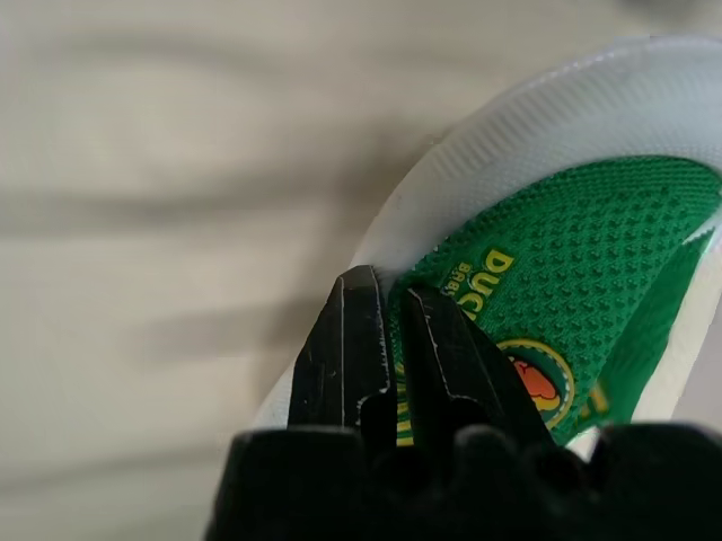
If I'm looking through this camera, how far away is the spot at <91, 18> (millimeters)? -> 96 mm or so.
If I'm looking through this camera, how far away is the spot at <666, 225> (millimeters)? -> 102 mm or so.
If I'm looking through this camera, how far away is the spot at <150, 410> (millimeters)? -> 136 mm or so.
